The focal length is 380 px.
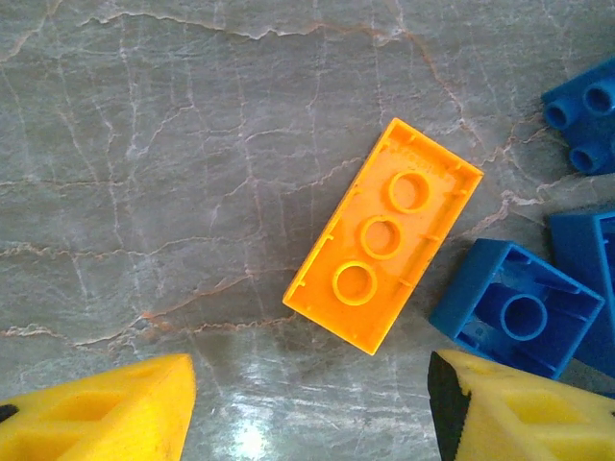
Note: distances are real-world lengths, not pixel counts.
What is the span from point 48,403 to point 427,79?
0.430ft

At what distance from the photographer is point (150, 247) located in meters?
0.12

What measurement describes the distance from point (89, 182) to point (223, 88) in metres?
0.05

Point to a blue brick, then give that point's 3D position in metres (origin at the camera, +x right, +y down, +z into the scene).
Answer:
(514, 303), at (0.064, 0.022, 0.113)

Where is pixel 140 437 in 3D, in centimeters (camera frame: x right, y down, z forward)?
(-3.0, 3.8, 6.9)

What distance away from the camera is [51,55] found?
121mm

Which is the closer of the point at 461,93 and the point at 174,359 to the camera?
the point at 174,359

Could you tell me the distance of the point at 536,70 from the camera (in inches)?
4.87

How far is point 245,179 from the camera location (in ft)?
0.40

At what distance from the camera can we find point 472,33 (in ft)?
0.40

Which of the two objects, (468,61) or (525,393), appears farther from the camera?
(468,61)

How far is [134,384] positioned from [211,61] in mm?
98

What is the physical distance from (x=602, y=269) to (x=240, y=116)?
0.375 ft

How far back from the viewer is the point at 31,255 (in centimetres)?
12.3

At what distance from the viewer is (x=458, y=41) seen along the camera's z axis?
12.3 cm

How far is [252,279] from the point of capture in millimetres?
124

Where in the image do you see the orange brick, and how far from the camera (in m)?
(384, 235), 0.114 m

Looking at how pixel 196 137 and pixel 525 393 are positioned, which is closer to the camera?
pixel 525 393

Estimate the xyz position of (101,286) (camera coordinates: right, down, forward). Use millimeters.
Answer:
(-66, 18, 123)
